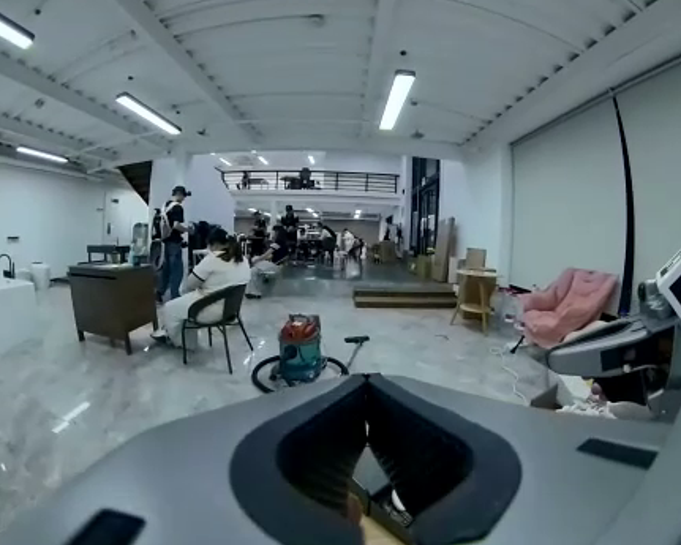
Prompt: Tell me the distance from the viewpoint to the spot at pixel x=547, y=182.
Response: Maybe 2.15 metres.

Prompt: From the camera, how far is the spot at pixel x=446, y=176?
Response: Somewhere near 4.62 metres.

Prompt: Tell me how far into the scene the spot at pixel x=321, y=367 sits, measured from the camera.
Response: Roughly 1.82 metres.

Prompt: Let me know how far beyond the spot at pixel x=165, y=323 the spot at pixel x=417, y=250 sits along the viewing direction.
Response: The spot at pixel x=417, y=250 is farther by 3.23 metres.

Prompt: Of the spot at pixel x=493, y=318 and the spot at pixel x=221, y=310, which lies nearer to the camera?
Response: I'd say the spot at pixel x=221, y=310.

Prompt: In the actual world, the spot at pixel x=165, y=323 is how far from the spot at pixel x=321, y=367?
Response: Just about 1.43 metres.

